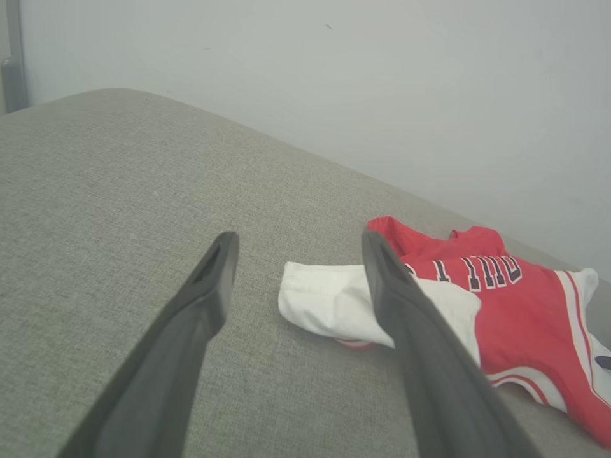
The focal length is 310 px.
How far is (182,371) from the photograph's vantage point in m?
0.064

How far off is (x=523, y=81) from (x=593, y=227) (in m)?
0.398

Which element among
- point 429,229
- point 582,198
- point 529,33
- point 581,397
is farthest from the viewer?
point 582,198

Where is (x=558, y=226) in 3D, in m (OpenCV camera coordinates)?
(0.580, -0.006, 0.699)

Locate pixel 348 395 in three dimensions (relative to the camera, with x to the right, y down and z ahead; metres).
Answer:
(0.026, 0.103, 0.197)

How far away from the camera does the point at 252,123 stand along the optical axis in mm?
666

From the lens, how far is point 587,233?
700 mm

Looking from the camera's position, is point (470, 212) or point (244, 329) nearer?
point (244, 329)

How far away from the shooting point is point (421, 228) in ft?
1.284

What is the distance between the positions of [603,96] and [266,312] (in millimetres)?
736

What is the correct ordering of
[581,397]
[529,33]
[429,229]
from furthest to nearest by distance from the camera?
[529,33]
[429,229]
[581,397]

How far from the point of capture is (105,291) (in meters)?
0.192

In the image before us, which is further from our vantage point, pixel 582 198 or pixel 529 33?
pixel 582 198

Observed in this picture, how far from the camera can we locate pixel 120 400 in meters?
0.054

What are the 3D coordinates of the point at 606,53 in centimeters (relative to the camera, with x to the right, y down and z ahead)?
(53.2, -31.1, 51.0)

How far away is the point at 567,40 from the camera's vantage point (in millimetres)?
509

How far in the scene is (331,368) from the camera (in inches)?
8.08

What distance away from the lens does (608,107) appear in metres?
0.555

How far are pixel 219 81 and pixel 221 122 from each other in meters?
0.225

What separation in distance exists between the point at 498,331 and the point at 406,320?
19.8 centimetres

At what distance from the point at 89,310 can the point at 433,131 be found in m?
0.633

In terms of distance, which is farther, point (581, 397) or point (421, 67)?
point (421, 67)

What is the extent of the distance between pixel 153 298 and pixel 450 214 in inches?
16.35
